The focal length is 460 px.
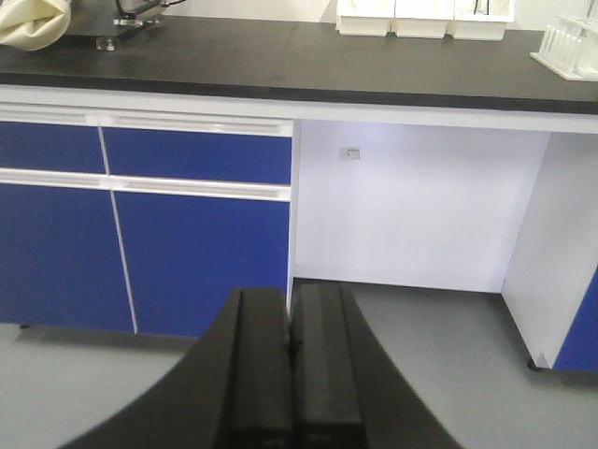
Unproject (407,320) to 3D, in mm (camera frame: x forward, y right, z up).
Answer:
(1385, 354, -343)

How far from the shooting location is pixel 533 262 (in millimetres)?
1252

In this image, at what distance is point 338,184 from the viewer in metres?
1.33

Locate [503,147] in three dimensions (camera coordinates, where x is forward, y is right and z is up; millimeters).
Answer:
(1235, 567, 154)

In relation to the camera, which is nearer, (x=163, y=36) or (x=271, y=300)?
(x=271, y=300)

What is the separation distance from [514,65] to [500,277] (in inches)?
27.18

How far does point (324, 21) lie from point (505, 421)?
3.967 ft

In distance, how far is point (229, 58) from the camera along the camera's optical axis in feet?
3.32

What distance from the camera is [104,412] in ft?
3.58

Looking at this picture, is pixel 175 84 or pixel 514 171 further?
pixel 514 171

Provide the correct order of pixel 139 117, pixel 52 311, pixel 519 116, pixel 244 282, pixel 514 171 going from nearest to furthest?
pixel 519 116
pixel 139 117
pixel 244 282
pixel 52 311
pixel 514 171

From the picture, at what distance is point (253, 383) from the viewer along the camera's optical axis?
0.270 ft

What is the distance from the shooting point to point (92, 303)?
1.16 m

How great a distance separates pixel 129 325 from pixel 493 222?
3.421 feet

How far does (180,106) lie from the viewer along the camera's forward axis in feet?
2.88

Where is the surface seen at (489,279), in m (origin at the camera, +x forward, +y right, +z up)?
(1.437, 0.617, -0.228)

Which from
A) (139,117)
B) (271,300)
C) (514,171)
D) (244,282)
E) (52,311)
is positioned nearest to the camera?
(271,300)

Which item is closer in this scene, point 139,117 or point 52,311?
point 139,117

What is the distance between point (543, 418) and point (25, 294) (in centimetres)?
129.4

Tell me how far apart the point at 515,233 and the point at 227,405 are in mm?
1445

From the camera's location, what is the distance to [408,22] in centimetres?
124.4

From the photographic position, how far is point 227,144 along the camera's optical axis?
0.92 m

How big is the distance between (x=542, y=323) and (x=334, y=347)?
130.4 centimetres
